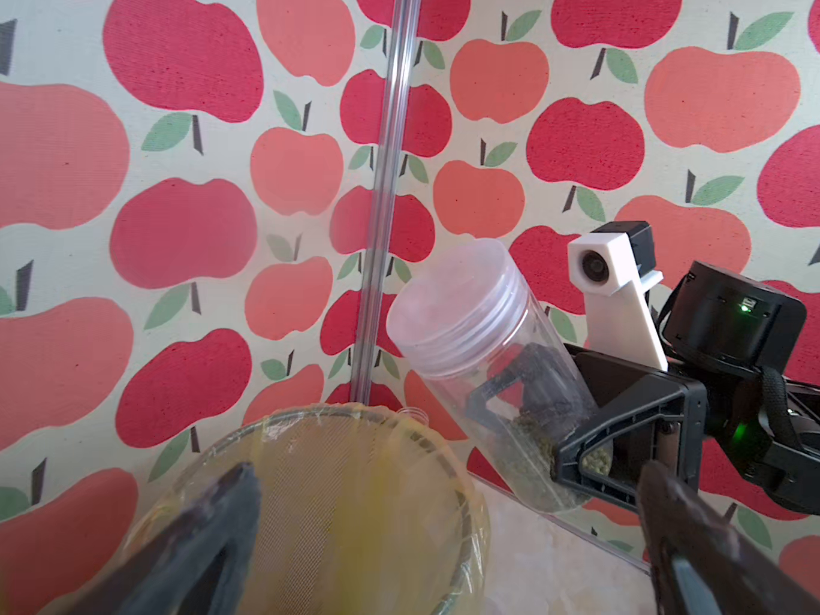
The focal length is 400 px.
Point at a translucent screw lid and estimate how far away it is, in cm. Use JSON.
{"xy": [455, 311], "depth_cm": 15.7}
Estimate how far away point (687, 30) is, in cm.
58.4
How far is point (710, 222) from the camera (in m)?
0.598
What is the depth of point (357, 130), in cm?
76.4
